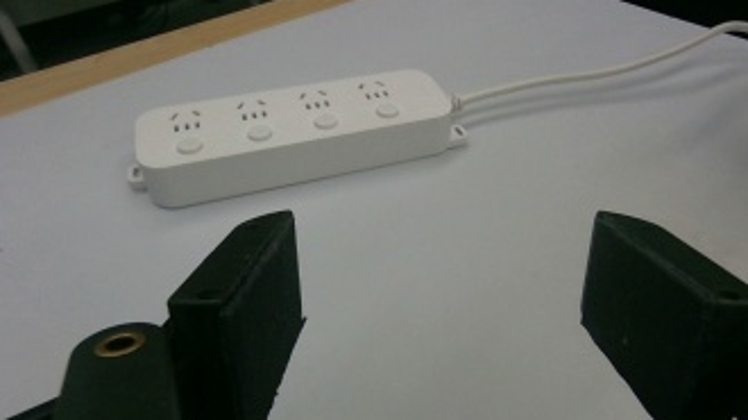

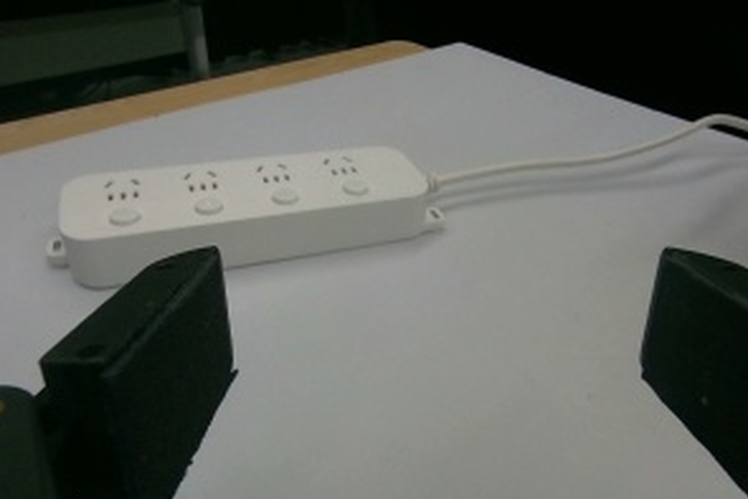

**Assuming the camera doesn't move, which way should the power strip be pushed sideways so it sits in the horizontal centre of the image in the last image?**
right

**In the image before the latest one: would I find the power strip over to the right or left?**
left

